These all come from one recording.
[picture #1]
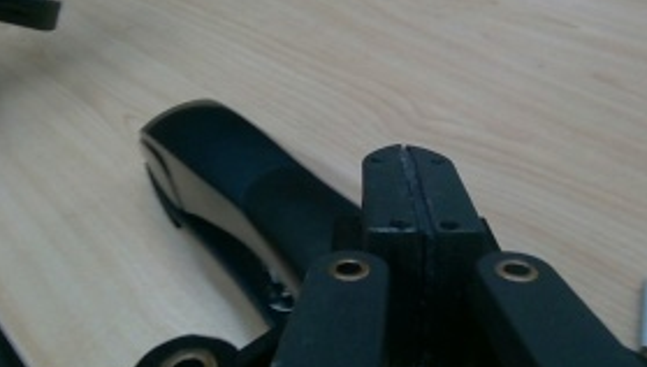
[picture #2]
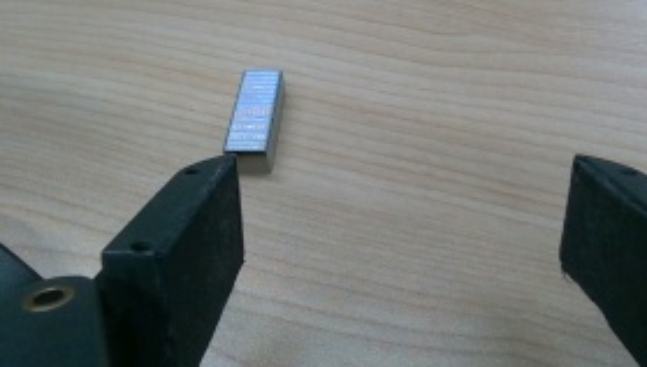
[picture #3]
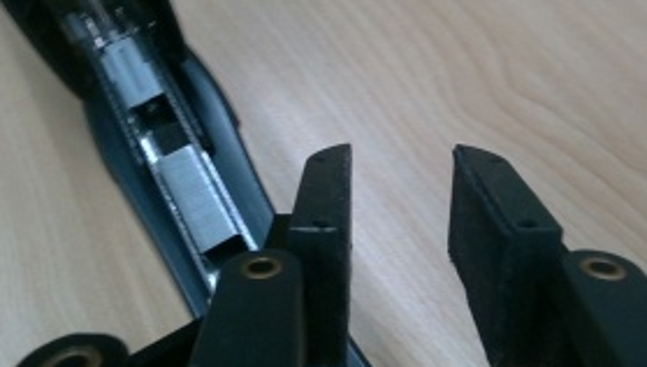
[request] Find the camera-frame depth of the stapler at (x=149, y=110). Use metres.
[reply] 0.173 m.
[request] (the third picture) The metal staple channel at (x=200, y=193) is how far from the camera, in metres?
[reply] 0.155 m.
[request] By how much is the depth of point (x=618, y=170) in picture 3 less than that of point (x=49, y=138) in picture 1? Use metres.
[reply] 0.170 m.
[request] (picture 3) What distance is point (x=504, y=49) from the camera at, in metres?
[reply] 0.222 m.
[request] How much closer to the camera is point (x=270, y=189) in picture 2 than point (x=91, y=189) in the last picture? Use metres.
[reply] 0.059 m.
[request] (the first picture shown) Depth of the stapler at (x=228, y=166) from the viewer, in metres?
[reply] 0.220 m.
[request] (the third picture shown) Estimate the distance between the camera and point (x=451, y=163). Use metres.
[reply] 0.200 m.
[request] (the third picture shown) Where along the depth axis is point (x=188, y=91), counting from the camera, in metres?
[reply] 0.189 m.
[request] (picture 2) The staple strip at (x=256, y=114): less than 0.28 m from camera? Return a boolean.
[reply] True
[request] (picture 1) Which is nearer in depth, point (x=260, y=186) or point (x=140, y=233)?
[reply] Point (x=260, y=186).
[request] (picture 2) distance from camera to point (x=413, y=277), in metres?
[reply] 0.126 m.
